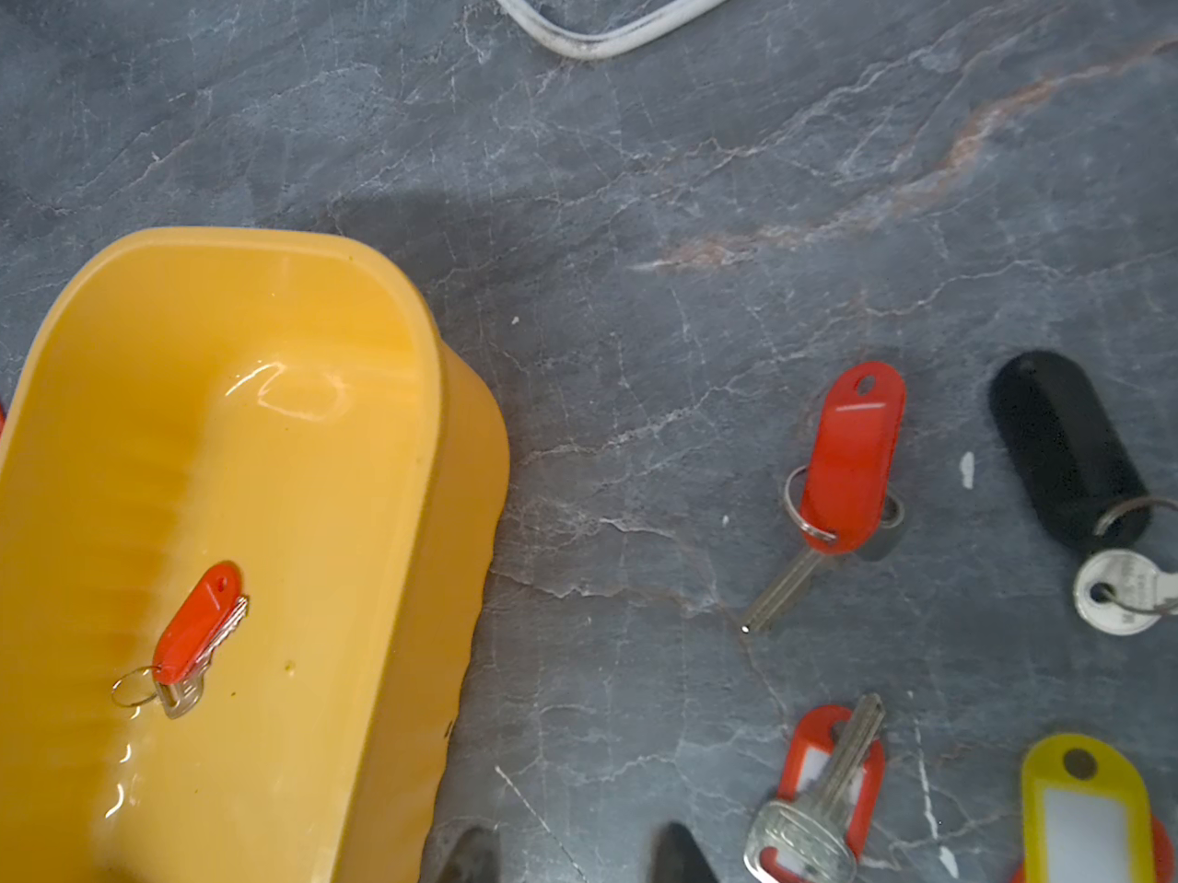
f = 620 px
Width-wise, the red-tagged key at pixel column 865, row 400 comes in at 1.9 centimetres.
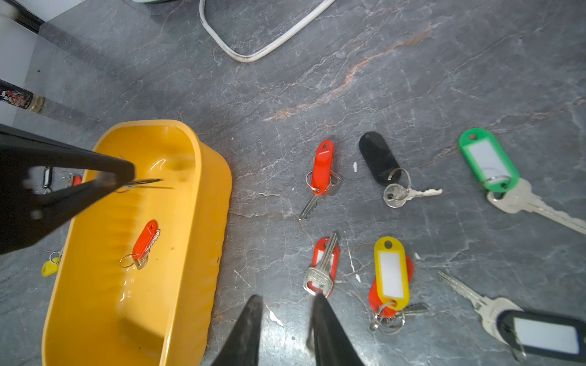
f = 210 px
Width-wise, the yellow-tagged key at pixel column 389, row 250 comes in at 2.2 centimetres.
